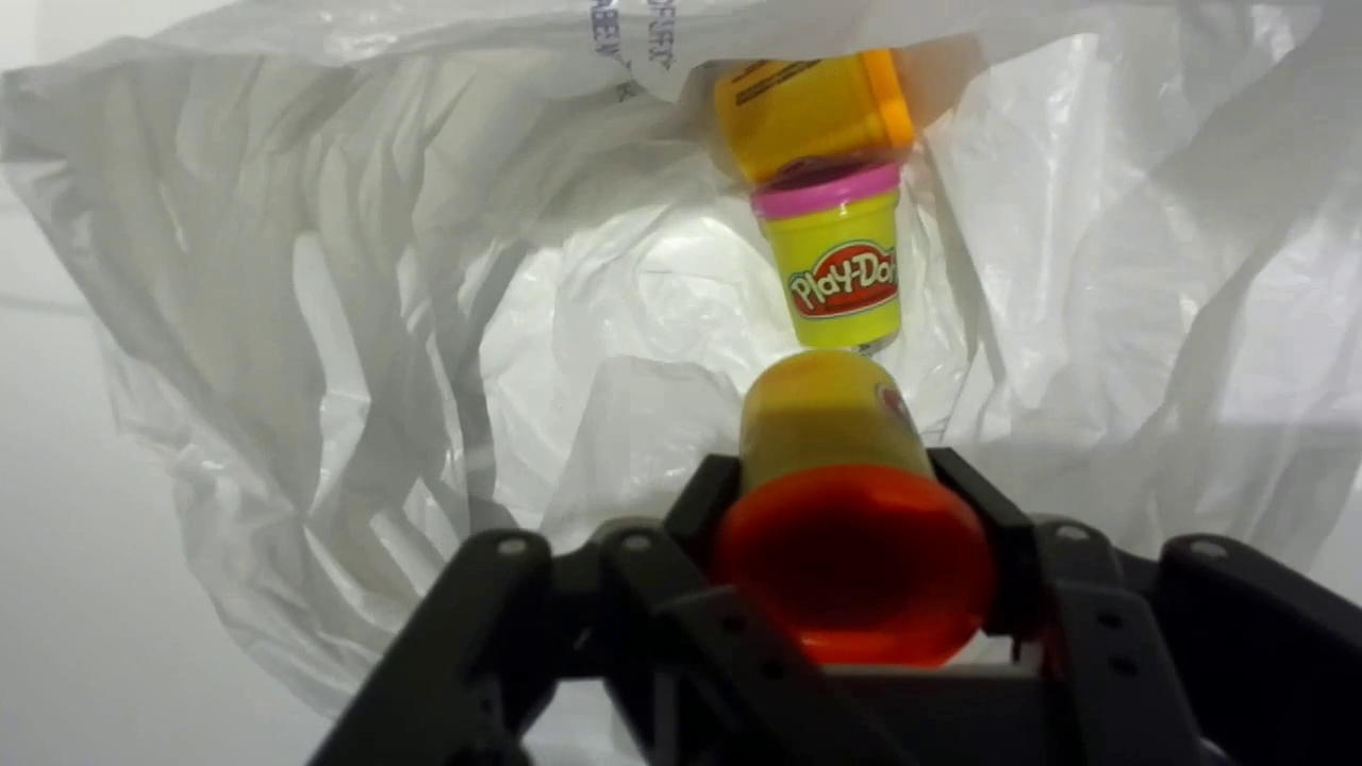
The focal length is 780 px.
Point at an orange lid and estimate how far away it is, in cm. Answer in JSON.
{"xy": [848, 544], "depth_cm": 13.3}
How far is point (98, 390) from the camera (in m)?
0.370
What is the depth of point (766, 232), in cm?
26.6
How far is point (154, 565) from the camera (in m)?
0.389
